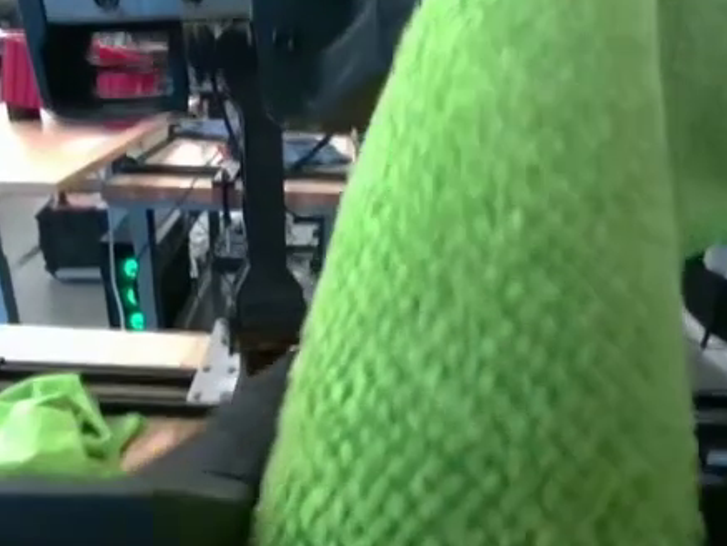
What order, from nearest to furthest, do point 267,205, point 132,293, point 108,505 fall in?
point 108,505 < point 267,205 < point 132,293

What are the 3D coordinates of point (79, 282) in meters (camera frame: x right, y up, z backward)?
(-1.545, -0.050, -2.850)

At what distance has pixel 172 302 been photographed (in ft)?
6.97

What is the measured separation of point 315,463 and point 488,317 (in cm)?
2.6

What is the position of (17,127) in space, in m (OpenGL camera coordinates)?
(-1.165, 0.489, -1.761)

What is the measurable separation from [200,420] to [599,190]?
0.60 metres

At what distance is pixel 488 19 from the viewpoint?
0.07 metres

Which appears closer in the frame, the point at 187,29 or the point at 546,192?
the point at 546,192

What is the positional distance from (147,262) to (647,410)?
1816 millimetres

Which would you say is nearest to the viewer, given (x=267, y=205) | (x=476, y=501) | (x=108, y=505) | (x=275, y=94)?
(x=108, y=505)

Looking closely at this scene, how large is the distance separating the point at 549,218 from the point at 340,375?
0.03 meters

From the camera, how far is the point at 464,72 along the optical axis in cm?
6.5

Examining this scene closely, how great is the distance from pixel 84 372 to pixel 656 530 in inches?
27.25

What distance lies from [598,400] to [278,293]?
0.50m

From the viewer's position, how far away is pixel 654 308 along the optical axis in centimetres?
6.2

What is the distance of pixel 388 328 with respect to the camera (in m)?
0.06

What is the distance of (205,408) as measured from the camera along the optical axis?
0.59 meters

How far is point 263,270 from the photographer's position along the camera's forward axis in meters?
0.54

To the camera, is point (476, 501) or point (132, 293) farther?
point (132, 293)

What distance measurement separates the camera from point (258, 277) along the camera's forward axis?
543mm

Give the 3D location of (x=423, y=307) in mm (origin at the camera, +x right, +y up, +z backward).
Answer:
(7, -4, -63)

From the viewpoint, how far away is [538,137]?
0.208 ft

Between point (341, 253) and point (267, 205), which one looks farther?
point (267, 205)
